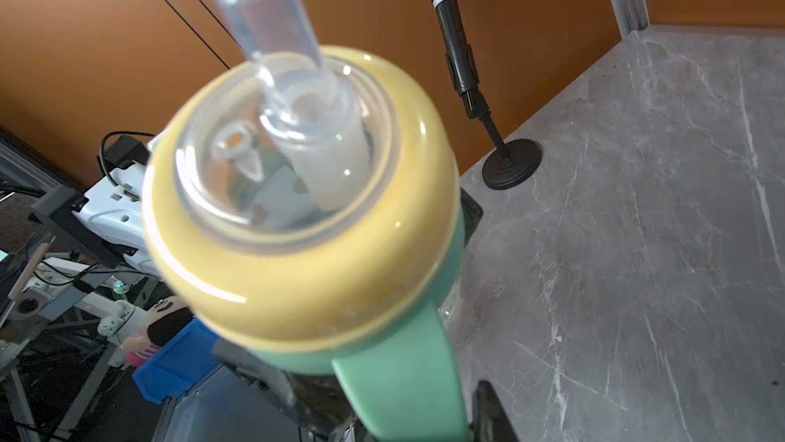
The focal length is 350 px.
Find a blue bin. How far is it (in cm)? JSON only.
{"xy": [180, 363], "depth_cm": 76.3}
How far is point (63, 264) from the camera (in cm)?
61.1
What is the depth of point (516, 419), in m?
0.370
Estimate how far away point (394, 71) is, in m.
0.078
